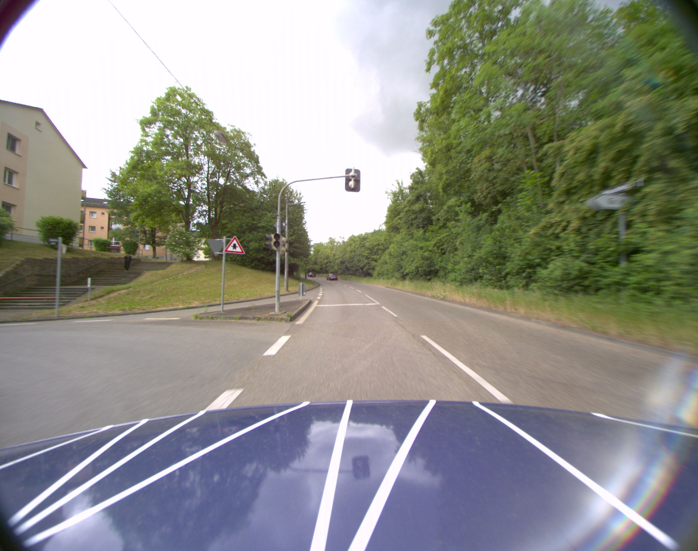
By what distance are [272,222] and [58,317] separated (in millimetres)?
21802

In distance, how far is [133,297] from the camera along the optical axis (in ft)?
51.3

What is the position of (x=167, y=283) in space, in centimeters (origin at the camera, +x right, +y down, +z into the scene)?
(-1453, 39, 1948)

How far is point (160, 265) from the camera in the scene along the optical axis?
2657 cm

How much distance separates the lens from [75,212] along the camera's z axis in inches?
1020

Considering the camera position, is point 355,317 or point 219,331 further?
point 355,317

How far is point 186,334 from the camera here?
7.68 metres

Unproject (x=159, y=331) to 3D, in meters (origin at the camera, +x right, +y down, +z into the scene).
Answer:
(-6.42, 1.79, 8.25)

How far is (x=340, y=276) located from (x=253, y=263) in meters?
30.3

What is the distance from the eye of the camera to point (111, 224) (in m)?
47.6

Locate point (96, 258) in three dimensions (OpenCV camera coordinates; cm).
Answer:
(-2095, -164, 2018)

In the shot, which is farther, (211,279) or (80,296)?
(211,279)

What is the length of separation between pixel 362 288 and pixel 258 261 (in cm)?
1450

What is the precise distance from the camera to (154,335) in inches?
298

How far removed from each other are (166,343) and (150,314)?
893 cm

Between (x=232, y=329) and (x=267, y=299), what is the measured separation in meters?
11.5

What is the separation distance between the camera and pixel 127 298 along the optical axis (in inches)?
606

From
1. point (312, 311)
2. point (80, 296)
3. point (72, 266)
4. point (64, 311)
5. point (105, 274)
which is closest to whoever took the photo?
point (312, 311)

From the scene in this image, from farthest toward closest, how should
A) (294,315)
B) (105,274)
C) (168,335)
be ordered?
1. (105,274)
2. (294,315)
3. (168,335)

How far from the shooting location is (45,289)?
14920mm

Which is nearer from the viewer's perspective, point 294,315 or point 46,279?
point 294,315

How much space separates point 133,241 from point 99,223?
589 inches

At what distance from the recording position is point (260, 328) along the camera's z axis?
27.0 ft
